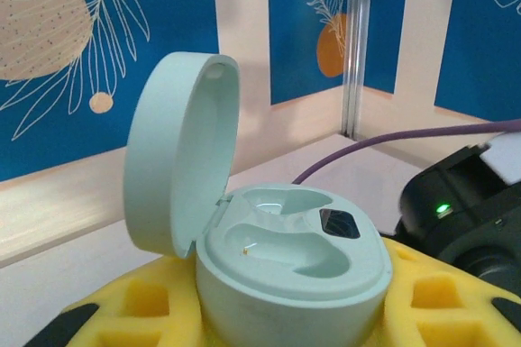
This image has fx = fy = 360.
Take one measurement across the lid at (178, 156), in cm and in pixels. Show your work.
True size ≈ 3.6 cm
Endpoints: (161, 252), (198, 53)
Apparent size = √((198 - 161)² + (252 - 53)²) = 202 px
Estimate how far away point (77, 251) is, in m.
0.56
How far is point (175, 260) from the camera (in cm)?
7.6
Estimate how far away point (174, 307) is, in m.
0.06
